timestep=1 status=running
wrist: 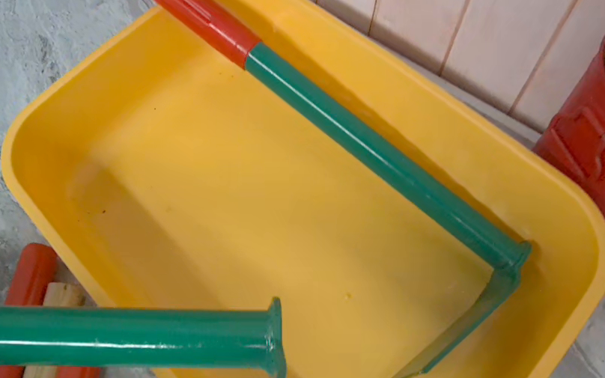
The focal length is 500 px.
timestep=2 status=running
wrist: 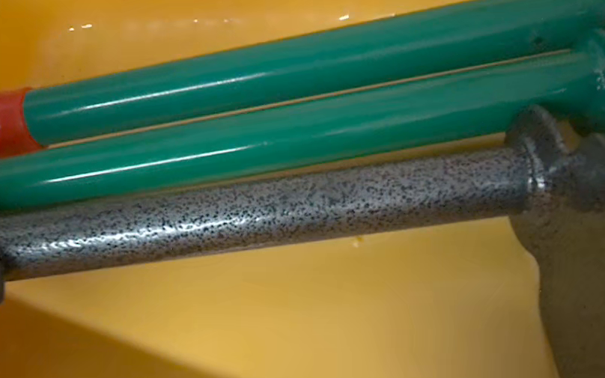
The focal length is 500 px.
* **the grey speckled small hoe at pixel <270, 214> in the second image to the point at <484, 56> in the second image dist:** 9.2 cm
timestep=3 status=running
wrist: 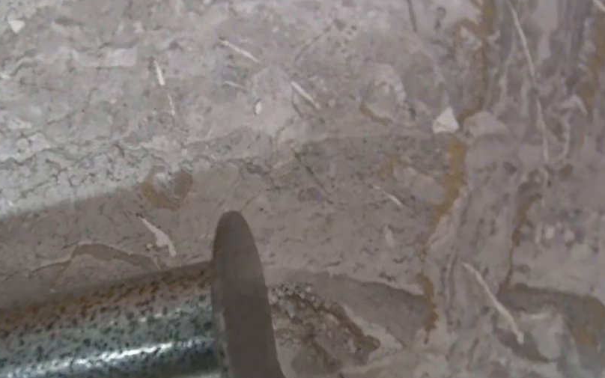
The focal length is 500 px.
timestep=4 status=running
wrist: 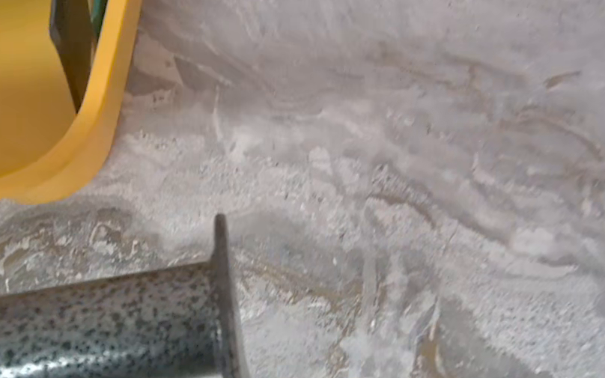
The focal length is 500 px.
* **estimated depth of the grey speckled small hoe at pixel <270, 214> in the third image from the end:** 15.4 cm
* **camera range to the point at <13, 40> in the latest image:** 29.2 cm
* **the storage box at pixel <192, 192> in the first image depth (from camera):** 40.4 cm
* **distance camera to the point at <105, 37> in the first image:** 49.9 cm
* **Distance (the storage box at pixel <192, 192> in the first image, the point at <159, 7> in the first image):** 13.9 cm
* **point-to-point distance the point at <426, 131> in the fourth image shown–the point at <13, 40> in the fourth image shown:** 24.6 cm
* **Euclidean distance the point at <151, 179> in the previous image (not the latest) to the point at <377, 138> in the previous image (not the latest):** 6.2 cm
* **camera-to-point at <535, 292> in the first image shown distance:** 34.0 cm
